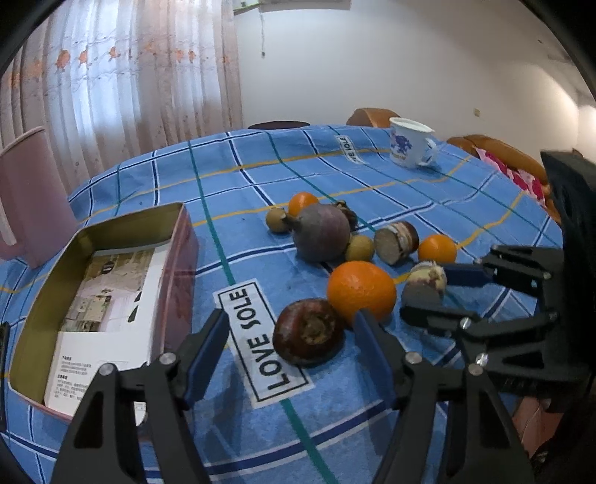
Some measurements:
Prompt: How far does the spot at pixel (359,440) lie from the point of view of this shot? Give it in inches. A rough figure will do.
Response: roughly 3 in

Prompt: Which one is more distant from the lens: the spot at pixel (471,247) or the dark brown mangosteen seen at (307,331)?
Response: the spot at pixel (471,247)

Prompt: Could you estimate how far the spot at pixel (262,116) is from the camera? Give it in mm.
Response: roughly 2211 mm

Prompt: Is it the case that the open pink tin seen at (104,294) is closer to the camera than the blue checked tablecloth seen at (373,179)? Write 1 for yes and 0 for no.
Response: 1

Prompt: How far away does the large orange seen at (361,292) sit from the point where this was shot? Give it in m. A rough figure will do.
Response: roughly 0.13 m

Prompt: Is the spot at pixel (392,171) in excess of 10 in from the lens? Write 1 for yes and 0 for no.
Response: 1

